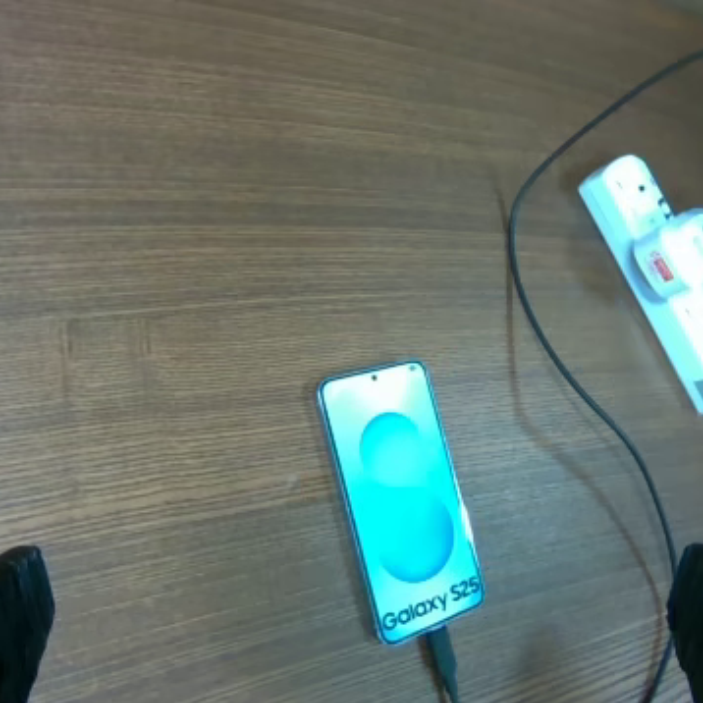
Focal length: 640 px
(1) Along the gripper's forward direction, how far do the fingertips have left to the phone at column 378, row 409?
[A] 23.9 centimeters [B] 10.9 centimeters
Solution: A
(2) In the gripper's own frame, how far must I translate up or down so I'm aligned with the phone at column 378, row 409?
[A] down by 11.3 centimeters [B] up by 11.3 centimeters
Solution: A
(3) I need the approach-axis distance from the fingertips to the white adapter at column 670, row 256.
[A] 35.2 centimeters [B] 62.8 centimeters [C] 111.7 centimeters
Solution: A
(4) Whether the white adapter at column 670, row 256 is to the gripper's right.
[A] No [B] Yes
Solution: B
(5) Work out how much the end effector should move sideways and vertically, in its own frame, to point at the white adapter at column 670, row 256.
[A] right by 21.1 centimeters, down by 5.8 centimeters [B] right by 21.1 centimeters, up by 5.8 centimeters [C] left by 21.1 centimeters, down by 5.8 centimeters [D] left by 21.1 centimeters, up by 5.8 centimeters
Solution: A
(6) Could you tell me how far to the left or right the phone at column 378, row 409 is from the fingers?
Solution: Right by 0.8 centimeters
